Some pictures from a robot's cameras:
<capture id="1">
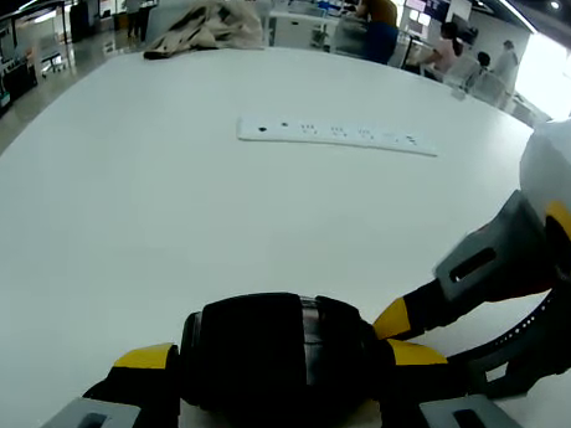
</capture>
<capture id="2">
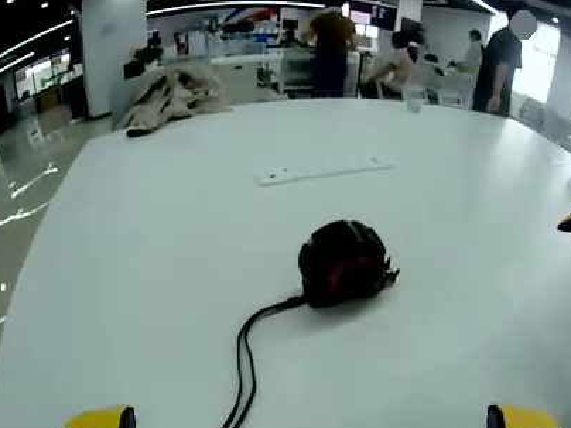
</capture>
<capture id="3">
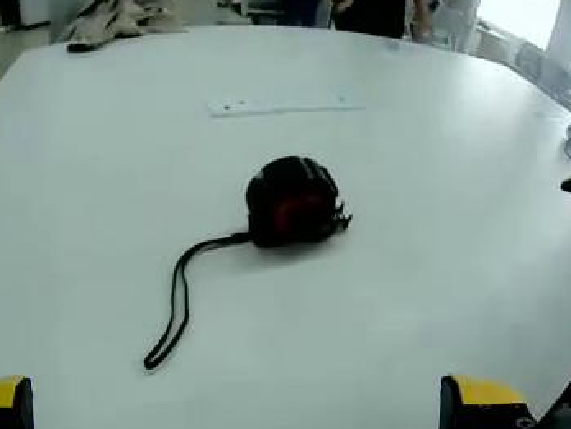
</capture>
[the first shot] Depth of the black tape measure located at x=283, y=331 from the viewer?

0.077 m

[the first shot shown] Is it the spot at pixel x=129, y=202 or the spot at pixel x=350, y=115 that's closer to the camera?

the spot at pixel x=129, y=202

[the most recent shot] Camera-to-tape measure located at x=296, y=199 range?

0.316 m

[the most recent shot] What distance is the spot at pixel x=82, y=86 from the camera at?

0.572 m

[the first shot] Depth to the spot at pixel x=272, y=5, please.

3.810 m

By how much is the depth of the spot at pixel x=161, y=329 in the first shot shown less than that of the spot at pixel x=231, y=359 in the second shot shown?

0.110 m

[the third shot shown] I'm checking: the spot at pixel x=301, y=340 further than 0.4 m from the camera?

no

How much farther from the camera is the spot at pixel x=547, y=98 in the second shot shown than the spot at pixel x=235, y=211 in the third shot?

2.747 m

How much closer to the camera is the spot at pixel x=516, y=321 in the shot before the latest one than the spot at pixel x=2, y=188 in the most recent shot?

0.072 m

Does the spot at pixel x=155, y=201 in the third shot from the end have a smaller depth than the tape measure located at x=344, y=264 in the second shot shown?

yes

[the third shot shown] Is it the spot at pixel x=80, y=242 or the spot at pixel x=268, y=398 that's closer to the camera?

the spot at pixel x=268, y=398

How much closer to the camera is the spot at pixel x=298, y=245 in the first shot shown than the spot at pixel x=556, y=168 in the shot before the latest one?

0.588 m

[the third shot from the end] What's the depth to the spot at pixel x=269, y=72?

0.510 m

